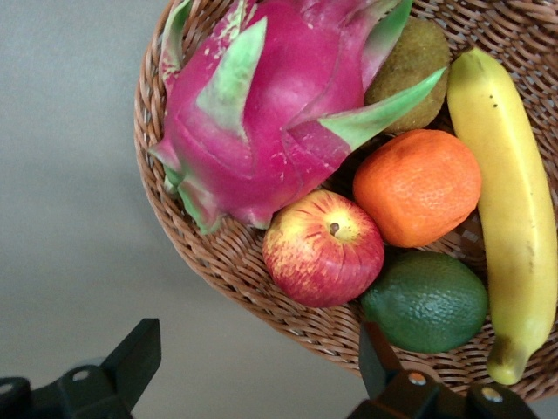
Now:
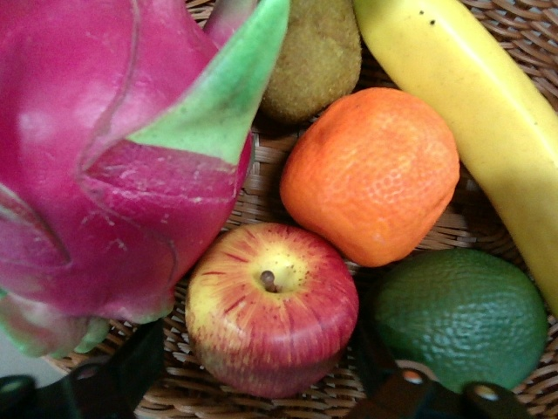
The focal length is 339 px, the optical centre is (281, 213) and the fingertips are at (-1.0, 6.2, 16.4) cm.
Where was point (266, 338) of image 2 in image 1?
[328, 260]
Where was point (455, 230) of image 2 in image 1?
[453, 245]
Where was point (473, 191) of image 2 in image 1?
[475, 222]
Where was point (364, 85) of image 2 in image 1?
[433, 123]
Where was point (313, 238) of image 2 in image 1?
[366, 215]
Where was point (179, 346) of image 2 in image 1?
[246, 255]
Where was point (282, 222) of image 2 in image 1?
[347, 197]
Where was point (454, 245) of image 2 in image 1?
[449, 255]
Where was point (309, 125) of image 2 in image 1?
[387, 138]
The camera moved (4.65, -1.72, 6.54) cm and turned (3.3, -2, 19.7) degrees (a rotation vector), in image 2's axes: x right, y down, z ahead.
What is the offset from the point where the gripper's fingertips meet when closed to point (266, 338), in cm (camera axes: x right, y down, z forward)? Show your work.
Same point in image 1: (328, 260)
Lens distortion: small
Corrected for the turn = (328, 260) rotated by (-3.3, 2, -19.7) degrees = (357, 259)
Parallax in x = 357 - 266 = 91 px
Pixels from centre = 357 - 281 = 76 px
Depth = (focal length * move right - pixels from centre * move ahead) / parallax = (339 * 4.65 - 76 * 6.54) / 91 = (1576.35 - 497.04) / 91 = 1079.31 / 91 = 11.9 cm
Right of the camera = (x - centre x) * depth / focal length = (266 - 281) * 11.9 / 339 = -0.5 cm
Down from the camera = (y - centre y) * depth / focal length = (338 - 213) * 11.9 / 339 = 4.4 cm
Offset = (right, down, depth) - fingertips = (-0.5, 4.4, 11.9) - (-1.0, 6.2, 16.4) = (0.5, -1.8, -4.5) cm
Is that point where the fingertips would close? no
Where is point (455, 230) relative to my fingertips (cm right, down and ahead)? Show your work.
Same point in image 1: (453, 245)
Lens distortion: small
Corrected for the turn = (453, 245) rotated by (-3.3, 2, -19.7) degrees = (472, 202)
Parallax in y = 202 - 230 = -28 px
Pixels from centre = 202 - 213 = -11 px
Depth = (focal length * move down - pixels from centre * move ahead) / parallax = (339 * (-1.72) - (-11) * 6.54) / (-28) = (-583.08 - (-71.94)) / (-28) = -511.14 / (-28) = 18.3 cm
Right of the camera = (x - centre x) * depth / focal length = (455 - 281) * 18.3 / 339 = 9.4 cm
Down from the camera = (y - centre y) * depth / focal length = (230 - 213) * 18.3 / 339 = 0.9 cm
Offset = (right, down, depth) - fingertips = (9.4, 0.9, 18.3) - (-1.0, 6.2, 16.4) = (10.4, -5.3, 1.9) cm
Is that point where the fingertips would close? no
